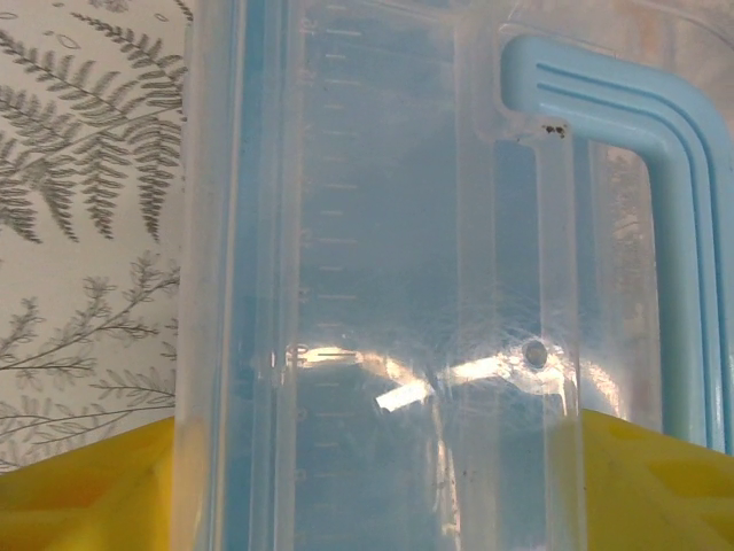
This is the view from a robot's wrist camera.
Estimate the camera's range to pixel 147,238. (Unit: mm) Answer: Somewhere near 190 mm.
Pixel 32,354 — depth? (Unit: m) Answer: I'd estimate 0.172 m.
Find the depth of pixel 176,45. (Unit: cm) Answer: I'd say 20.1 cm.
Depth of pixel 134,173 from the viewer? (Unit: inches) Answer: Estimated at 7.5 in.
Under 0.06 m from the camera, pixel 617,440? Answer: no
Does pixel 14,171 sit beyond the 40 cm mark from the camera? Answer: no
